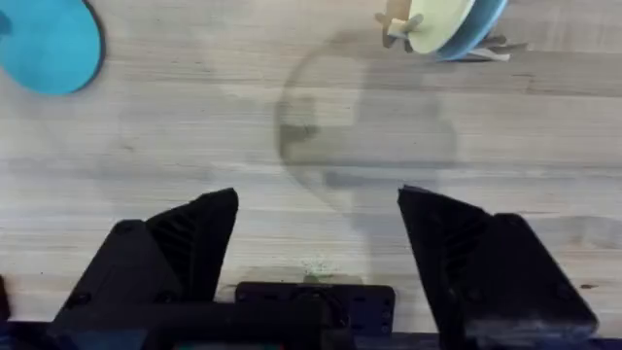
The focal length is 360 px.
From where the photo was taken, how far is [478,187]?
16.51 inches

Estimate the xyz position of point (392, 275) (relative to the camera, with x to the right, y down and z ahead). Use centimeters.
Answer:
(9.7, 13.4, 44.9)

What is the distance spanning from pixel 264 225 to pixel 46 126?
0.270m

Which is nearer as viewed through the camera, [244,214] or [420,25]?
[420,25]

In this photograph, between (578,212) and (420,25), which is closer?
(420,25)

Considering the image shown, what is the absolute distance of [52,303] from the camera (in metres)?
0.460

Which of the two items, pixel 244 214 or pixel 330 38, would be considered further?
pixel 244 214

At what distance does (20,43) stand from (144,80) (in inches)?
5.05

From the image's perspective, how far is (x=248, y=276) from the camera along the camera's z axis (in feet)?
1.477

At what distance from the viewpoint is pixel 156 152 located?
0.408 metres

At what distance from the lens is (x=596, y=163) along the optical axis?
0.412 meters

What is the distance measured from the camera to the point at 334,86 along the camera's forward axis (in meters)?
0.389

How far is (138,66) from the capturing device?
383 millimetres

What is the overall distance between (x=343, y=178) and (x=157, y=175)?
0.217 m

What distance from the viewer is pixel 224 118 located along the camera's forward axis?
397mm

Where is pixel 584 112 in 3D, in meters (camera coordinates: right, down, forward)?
(0.301, -0.065, 0.397)

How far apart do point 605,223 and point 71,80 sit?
0.638 m

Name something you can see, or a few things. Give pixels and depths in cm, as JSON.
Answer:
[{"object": "small wooden dowel rack", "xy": [442, 34], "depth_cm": 28.9}]
